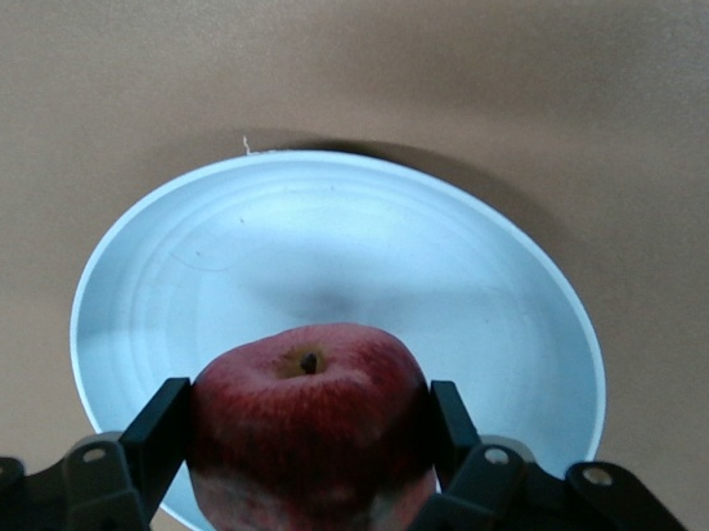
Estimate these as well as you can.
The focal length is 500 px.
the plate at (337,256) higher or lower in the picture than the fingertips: higher
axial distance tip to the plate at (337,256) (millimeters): 22
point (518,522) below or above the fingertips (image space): below
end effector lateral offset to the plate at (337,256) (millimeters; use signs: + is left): -9
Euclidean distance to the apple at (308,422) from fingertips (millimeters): 41
